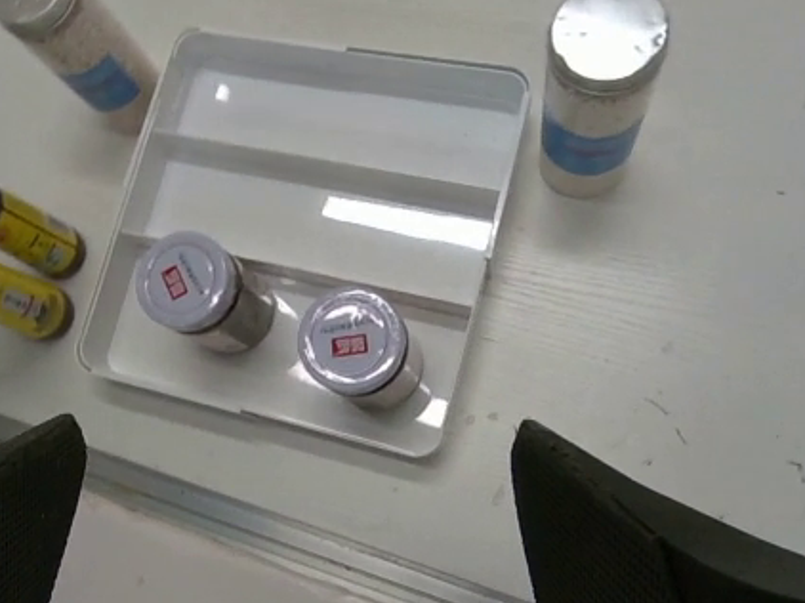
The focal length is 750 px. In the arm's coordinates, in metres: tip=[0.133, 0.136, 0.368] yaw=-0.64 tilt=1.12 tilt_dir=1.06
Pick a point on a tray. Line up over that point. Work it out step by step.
Tray: pixel (340, 166)
Going straight down, the gripper lands at: (456, 495)
Offset right in the picture: about -0.072 m
Offset up in the picture: about 0.228 m
Picture right, in the arm's axes = (cos(yaw), sin(yaw)) = (cos(-0.64), sin(-0.64)) = (0.802, -0.597)
Picture up, in the arm's axes = (-sin(yaw), cos(yaw)) = (0.597, 0.802)
Move = offset right * picture right + offset up * picture up = -0.072 * (0.802, -0.597) + 0.228 * (0.597, 0.802) = (0.078, 0.226) m
New position = tip + move = (0.133, 0.136) + (0.078, 0.226) = (0.211, 0.362) m
Distance to move = sqrt(0.078^2 + 0.226^2) = 0.239 m
Lined up before moving (within 0.02 m)? 0.239 >= 0.02, so no
